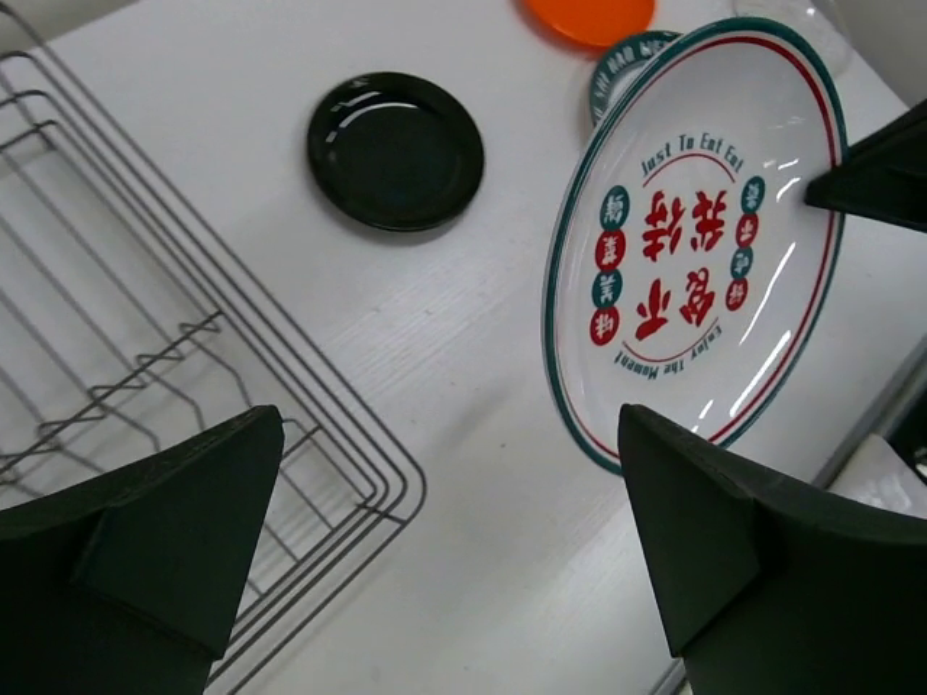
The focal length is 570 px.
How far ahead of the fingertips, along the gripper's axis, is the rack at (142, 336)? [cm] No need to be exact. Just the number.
19

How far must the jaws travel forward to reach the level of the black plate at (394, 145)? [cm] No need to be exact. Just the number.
36

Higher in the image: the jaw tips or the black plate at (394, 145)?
The black plate at (394, 145).

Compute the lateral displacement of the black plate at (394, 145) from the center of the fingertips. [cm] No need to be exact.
6 left

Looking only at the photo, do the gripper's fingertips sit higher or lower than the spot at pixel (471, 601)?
Higher.

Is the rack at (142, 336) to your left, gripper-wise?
Yes.

